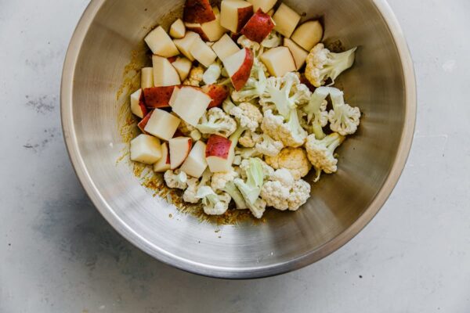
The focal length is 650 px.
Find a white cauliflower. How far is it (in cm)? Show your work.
Position in the image: (252, 187)
Edge pixels: (251, 159), (256, 217)
Apparent size = √((256 − 251)² + (217 − 159)²) = 58 px
Actual size ≈ 5.2 cm
Depth = focal length × actual size / apparent size = 650 × 5.2 / 58 = 58.3 cm
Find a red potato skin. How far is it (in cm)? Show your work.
Position in the image: (244, 71)
Edge pixels: (236, 89), (251, 51)
Apparent size = √((251 − 236)² + (89 − 51)²) = 41 px
Actual size ≈ 3.6 cm
Depth = focal length × actual size / apparent size = 650 × 3.6 / 41 = 57.1 cm
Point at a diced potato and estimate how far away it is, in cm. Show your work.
Position in the image: (279, 61)
Edge pixels: (262, 55), (296, 68)
Apparent size = √((296 − 262)² + (68 − 55)²) = 36 px
Actual size ≈ 3.3 cm
Depth = focal length × actual size / apparent size = 650 × 3.3 / 36 = 59.6 cm
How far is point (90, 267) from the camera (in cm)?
61.3
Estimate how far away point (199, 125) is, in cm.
56.9
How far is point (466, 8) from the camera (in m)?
0.620
